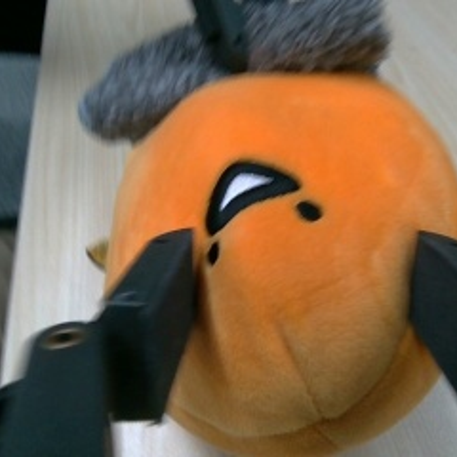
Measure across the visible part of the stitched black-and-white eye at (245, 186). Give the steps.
Actual size ≈ 1.9 cm
Edges: (210, 206), (279, 169)
Size in the image = √((279 − 210)² + (206 − 169)²) = 78 px
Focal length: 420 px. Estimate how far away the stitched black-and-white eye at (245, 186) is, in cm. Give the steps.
Depth = focal length × actual size ÷ size in the image = 420 × 1.9 ÷ 78 = 10.2 cm
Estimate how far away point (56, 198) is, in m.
0.224
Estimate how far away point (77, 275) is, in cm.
19.6
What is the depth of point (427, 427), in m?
0.160
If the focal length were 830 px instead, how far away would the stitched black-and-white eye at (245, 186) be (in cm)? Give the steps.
Depth = focal length × actual size ÷ size in the image = 830 × 1.9 ÷ 78 = 20.2 cm
